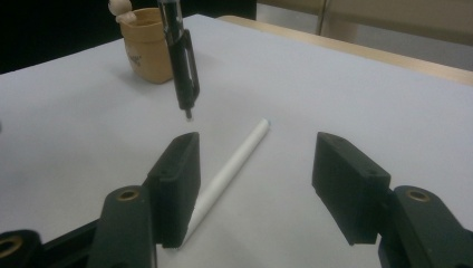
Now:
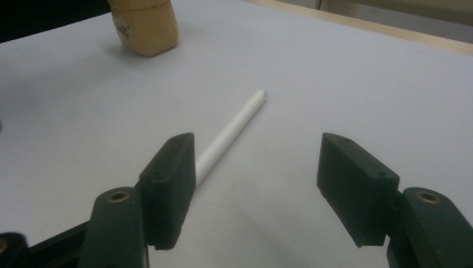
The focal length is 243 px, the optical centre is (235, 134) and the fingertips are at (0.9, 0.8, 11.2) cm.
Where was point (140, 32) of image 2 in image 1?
[150, 62]
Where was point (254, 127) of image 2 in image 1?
[259, 156]
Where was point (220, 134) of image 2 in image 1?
[226, 164]
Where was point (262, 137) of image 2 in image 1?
[266, 166]
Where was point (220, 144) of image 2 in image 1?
[226, 174]
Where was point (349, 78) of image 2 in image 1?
[348, 106]
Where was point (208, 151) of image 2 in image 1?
[214, 182]
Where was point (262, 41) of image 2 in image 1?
[267, 69]
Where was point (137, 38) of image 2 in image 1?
[148, 67]
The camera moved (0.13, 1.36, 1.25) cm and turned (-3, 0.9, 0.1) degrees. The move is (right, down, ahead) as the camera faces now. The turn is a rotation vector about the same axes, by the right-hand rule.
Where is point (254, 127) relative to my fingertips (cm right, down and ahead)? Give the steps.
Match in image 1: (259, 156)
Lens distortion: small
With the camera's turn undone = (259, 156) rotated by (3, -0.9, -0.1) degrees = (255, 143)
Parallax in y = 143 - 127 = 16 px
Pixels from centre = 143 - 134 = 9 px
Depth = (focal length * move down - pixels from centre * move ahead) / parallax = (243 * 1.36 - 9 * 1.25) / 16 = (330.48 - 11.25) / 16 = 319.23 / 16 = 20.0 cm
Right of the camera = (x - centre x) * depth / focal length = (254 - 235) * 20.0 / 243 = 1.6 cm
Down from the camera = (y - centre y) * depth / focal length = (127 - 134) * 20.0 / 243 = -0.6 cm
Offset = (right, down, depth) - fingertips = (1.6, -0.6, 20.0) - (0.9, 0.8, 11.2) = (0.7, -1.4, 8.8) cm
Between the fingers? no
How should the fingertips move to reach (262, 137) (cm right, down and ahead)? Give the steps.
Match in image 1: (266, 166)
Lens distortion: small
With the camera's turn undone = (266, 166) rotated by (3, -0.9, -0.1) degrees = (262, 153)
Parallax in y = 153 - 137 = 16 px
Pixels from centre = 153 - 134 = 19 px
Depth = (focal length * move down - pixels from centre * move ahead) / parallax = (243 * 1.36 - 19 * 1.25) / 16 = (330.48 - 23.75) / 16 = 306.73 / 16 = 19.2 cm
Right of the camera = (x - centre x) * depth / focal length = (262 - 235) * 19.2 / 243 = 2.1 cm
Down from the camera = (y - centre y) * depth / focal length = (137 - 134) * 19.2 / 243 = 0.2 cm
Offset = (right, down, depth) - fingertips = (2.1, 0.2, 19.2) - (0.9, 0.8, 11.2) = (1.2, -0.6, 8.0) cm
Between the fingers? no
